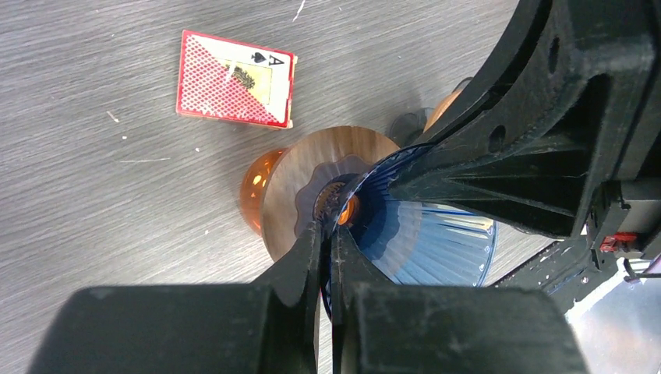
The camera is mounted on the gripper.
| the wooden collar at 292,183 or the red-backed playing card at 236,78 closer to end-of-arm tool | the wooden collar |
